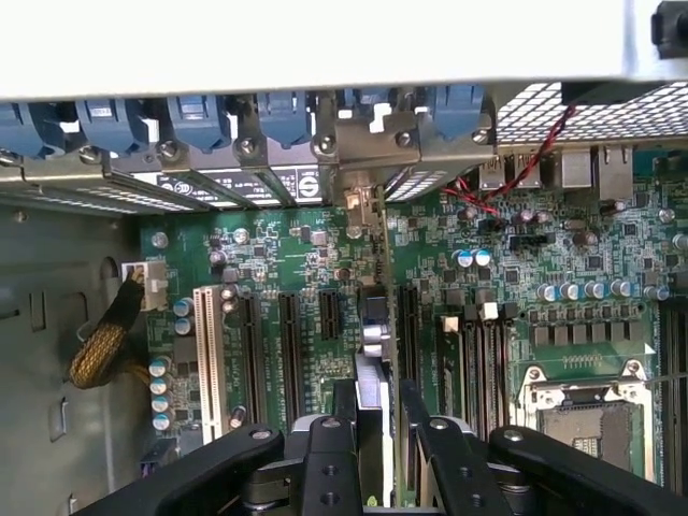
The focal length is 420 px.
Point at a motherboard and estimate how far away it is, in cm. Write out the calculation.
Location: (527, 305)
Edge pixels: (146, 317), (661, 317)
Size in pixels = 661 - 146 = 515 px
Real size ~ 27.6 cm
Depth = focal length * real size / size in pixels = 420 * 27.6 / 515 = 22.5 cm
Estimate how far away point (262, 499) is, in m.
0.09
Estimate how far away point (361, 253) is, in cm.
22.1
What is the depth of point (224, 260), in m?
0.22
